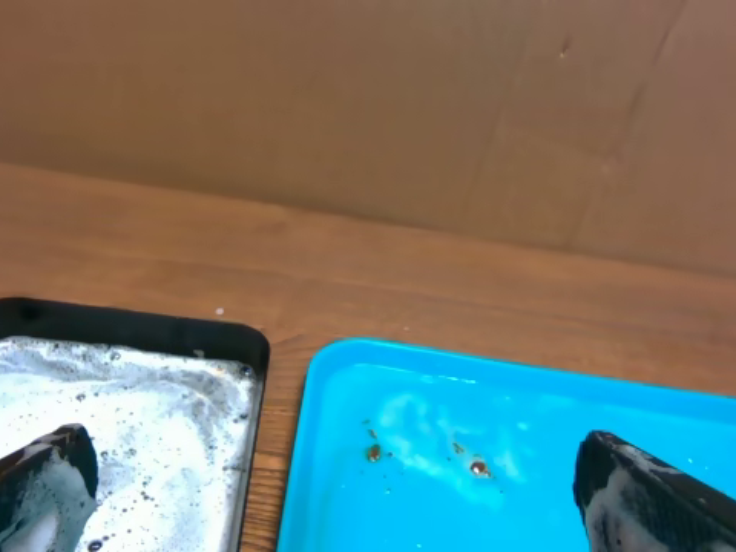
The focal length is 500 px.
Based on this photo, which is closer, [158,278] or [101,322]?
[101,322]

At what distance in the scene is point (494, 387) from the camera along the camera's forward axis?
381 millimetres

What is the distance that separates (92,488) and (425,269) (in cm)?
45.8

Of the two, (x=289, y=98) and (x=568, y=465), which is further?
(x=289, y=98)

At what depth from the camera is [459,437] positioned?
328 mm

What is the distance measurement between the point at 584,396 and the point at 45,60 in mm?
638

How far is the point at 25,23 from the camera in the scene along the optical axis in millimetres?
510

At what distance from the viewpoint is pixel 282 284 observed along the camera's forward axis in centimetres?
45.7

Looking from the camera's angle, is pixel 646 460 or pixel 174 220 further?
pixel 174 220

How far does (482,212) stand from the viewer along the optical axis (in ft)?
2.033

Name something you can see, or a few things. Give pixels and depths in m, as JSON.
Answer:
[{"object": "tray", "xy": [535, 459], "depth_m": 0.326}, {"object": "cardboard wall", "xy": [335, 106], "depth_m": 0.546}]

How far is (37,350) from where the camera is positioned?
1.006ft

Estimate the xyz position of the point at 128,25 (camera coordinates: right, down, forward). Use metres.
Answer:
(-0.252, -0.263, 0.503)

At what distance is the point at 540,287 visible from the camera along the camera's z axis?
54.7 centimetres

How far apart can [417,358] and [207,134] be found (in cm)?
36.8

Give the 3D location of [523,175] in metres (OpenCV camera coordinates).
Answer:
(0.180, -0.117, 0.594)

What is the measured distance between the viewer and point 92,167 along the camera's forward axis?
1.944 feet

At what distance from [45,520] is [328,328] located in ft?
1.096
